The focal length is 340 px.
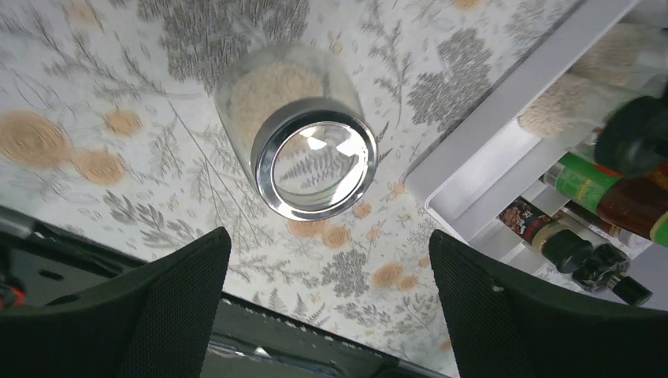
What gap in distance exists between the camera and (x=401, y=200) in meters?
0.360

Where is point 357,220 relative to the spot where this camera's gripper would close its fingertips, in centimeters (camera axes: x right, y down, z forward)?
(2.5, 1.0, 20.4)

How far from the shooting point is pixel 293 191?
0.186 meters

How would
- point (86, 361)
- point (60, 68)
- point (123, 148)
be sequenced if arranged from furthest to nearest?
point (123, 148) > point (60, 68) > point (86, 361)

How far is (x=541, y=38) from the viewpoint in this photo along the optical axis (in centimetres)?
31.2

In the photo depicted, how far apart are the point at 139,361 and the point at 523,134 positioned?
15.54 inches

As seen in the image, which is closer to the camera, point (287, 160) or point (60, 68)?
point (287, 160)

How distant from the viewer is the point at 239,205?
0.975 ft

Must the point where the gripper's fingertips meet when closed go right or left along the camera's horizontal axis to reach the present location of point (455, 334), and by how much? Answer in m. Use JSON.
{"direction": "right", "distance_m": 0.045}

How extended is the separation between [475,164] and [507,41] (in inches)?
4.83

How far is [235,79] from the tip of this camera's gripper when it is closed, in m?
0.152

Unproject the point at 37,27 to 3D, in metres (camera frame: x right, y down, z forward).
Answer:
(-0.170, -0.094, 0.192)

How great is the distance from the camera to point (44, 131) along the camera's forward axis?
21.9 centimetres

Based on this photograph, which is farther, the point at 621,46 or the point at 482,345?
the point at 621,46

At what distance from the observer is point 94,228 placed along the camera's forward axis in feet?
0.867

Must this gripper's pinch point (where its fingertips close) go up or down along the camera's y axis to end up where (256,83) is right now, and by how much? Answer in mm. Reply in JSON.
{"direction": "up", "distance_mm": 99}

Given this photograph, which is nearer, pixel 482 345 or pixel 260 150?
pixel 482 345

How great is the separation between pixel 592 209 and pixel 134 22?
1.416ft

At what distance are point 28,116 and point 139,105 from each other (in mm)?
64

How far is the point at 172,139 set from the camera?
0.249 meters

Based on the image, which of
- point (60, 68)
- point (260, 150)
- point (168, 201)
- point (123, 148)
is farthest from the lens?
point (168, 201)

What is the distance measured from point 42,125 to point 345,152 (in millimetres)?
199

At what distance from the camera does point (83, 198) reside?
250mm

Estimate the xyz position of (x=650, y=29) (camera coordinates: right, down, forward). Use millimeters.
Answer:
(305, -158, 326)

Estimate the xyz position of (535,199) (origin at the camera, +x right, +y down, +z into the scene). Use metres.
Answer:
(0.258, 0.009, 0.435)

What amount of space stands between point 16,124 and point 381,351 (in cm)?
50.0

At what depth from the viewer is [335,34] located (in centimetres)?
24.8
